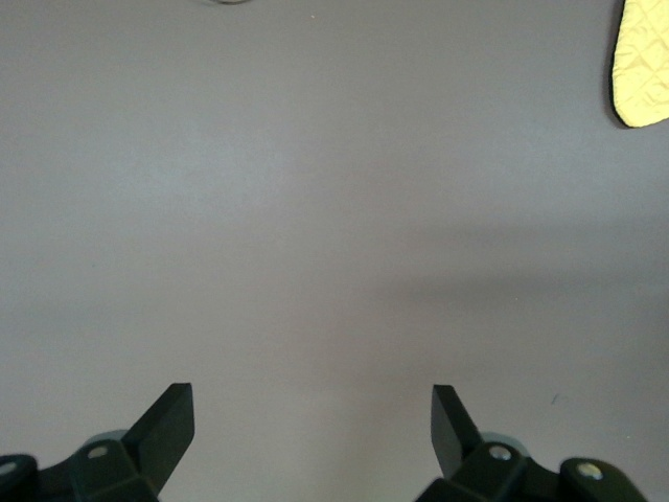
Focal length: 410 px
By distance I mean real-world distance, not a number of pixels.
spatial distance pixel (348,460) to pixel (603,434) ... 0.412m
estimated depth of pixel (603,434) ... 0.645m
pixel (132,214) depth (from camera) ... 0.601m
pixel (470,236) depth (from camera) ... 0.599m
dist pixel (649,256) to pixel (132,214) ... 0.776m
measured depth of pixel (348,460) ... 0.658m
